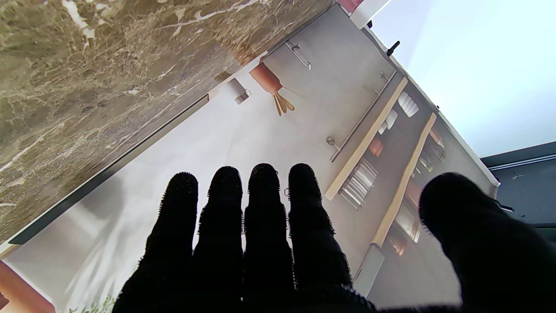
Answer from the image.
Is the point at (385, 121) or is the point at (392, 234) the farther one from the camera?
The point at (385, 121) is the more distant one.
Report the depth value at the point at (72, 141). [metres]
Roughly 0.283m.
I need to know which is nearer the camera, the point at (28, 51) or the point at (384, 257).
the point at (28, 51)
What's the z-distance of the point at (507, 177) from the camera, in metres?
Maybe 2.372m.
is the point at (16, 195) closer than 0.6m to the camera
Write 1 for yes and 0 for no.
1
